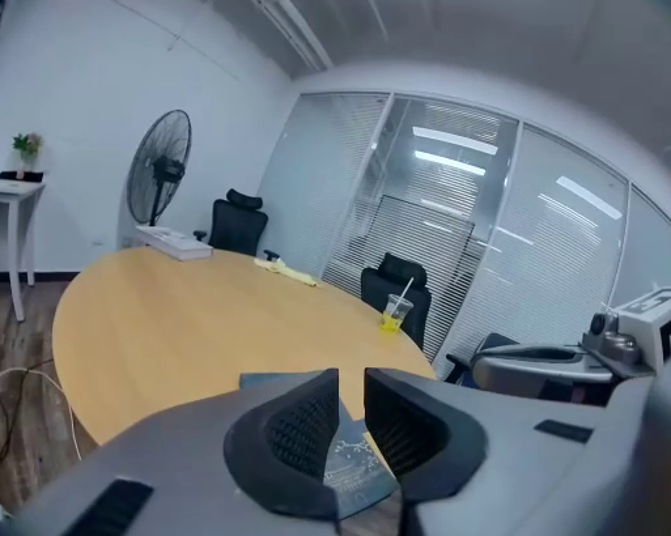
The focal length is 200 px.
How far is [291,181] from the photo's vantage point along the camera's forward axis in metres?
1.783

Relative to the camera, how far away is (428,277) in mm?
1279

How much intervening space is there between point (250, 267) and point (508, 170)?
170.2 cm

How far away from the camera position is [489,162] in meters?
1.068

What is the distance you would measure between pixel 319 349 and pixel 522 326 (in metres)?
1.359

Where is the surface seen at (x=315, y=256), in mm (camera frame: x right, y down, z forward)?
(-164, -93, 1631)

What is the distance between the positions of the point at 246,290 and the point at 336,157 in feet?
4.792

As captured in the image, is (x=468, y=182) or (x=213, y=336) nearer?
(x=213, y=336)

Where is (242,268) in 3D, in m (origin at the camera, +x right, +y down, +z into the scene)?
(-0.360, 0.002, 0.732)

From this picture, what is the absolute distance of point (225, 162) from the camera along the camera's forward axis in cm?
165.3

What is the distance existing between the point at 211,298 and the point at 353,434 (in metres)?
0.422

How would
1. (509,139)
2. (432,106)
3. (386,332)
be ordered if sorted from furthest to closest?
1. (432,106)
2. (509,139)
3. (386,332)

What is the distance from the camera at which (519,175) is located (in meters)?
0.946

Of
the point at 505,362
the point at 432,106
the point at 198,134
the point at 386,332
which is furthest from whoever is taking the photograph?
the point at 198,134

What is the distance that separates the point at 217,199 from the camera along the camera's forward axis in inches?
62.19

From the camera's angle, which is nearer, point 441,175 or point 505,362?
point 505,362

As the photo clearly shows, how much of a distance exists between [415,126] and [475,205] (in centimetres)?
80.4

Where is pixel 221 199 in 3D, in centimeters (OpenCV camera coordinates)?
(-102.1, -61.3, 159.9)

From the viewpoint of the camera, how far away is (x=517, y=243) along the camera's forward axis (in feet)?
3.188

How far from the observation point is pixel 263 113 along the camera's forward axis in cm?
171.0

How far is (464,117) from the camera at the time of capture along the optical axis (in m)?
1.119

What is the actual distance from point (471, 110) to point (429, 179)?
0.720m

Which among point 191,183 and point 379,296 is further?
point 191,183
